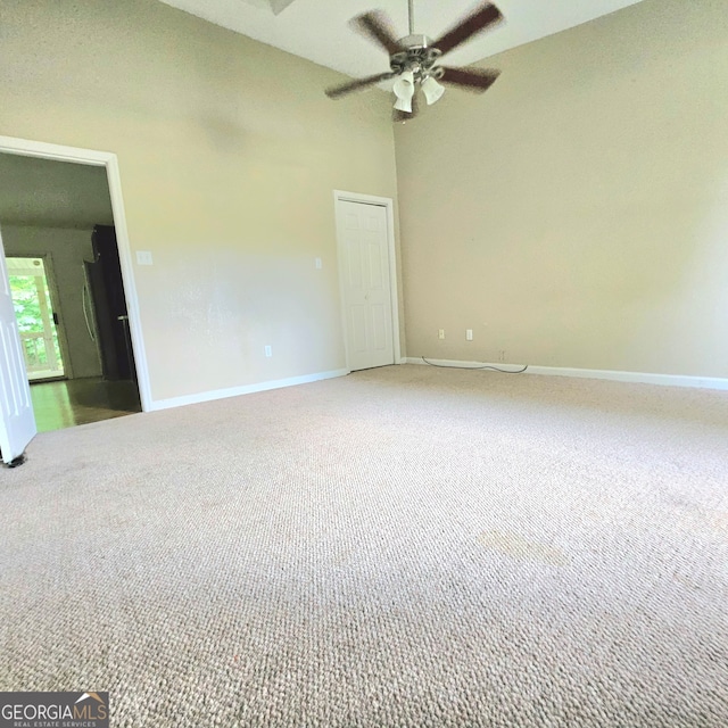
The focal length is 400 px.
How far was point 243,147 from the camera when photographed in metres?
3.82

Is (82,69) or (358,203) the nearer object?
(82,69)

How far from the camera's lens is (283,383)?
422 cm

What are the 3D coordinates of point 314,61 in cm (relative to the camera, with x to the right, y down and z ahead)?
(-52, -318, 419)

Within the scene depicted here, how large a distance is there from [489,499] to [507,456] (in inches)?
19.9

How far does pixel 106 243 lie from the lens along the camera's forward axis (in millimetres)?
5938

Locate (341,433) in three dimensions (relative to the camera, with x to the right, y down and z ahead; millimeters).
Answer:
(-141, 446, 2531)

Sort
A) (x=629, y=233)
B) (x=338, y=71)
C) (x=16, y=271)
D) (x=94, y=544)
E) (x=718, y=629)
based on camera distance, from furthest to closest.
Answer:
(x=16, y=271), (x=338, y=71), (x=629, y=233), (x=94, y=544), (x=718, y=629)

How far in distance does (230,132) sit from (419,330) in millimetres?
3038

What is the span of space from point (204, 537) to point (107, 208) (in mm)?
6014

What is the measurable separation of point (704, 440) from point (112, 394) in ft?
18.1

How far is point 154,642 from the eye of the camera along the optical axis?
97 cm

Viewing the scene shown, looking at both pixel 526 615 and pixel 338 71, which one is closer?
pixel 526 615

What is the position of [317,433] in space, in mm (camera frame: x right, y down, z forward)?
(-297, 451, 2561)

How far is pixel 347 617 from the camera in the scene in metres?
1.02

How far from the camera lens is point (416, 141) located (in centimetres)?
484

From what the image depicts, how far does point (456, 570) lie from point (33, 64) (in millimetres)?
4086

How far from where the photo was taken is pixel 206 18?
3.47 metres

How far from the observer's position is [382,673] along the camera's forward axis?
850 millimetres

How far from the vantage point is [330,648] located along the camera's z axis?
92 cm

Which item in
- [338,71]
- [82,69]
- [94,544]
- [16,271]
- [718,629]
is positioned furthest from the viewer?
[16,271]

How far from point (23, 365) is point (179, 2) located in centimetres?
315
